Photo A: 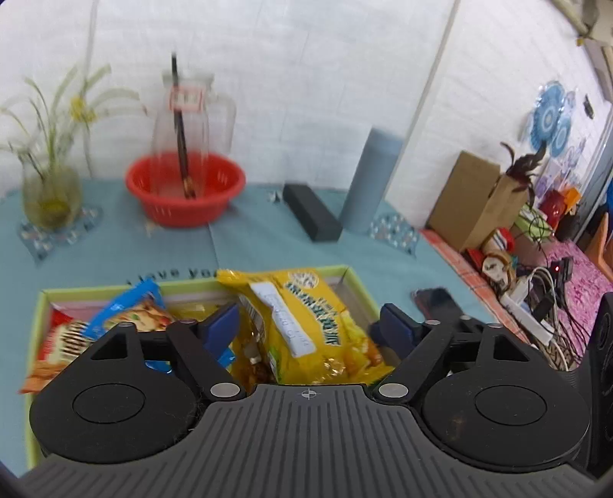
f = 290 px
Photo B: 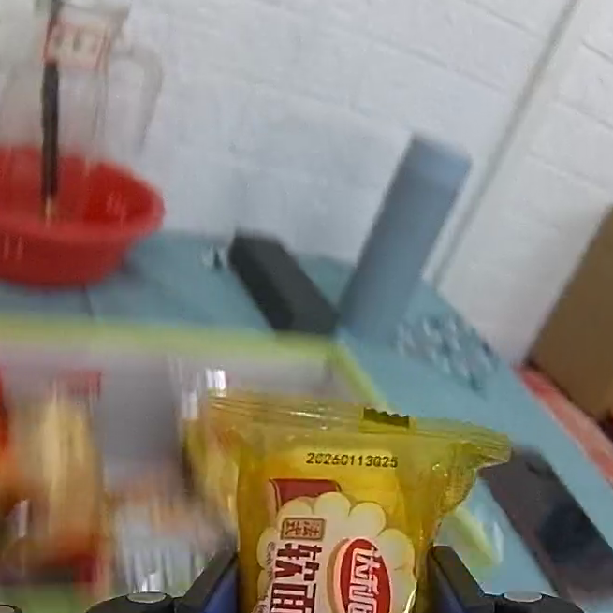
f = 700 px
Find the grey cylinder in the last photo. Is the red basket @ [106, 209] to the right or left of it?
Left.
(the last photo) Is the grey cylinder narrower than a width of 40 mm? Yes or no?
No.
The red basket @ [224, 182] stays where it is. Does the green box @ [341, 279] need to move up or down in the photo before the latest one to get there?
Up.
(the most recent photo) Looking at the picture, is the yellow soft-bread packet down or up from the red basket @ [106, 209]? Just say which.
Down.
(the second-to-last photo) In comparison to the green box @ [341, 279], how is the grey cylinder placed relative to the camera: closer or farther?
Farther.
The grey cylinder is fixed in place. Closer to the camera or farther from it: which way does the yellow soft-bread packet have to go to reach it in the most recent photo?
Farther.
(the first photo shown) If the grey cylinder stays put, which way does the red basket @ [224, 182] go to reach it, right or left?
Right.
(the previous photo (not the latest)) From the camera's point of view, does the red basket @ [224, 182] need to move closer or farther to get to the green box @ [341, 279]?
Closer.
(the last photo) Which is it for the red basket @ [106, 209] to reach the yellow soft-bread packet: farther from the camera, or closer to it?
Closer.
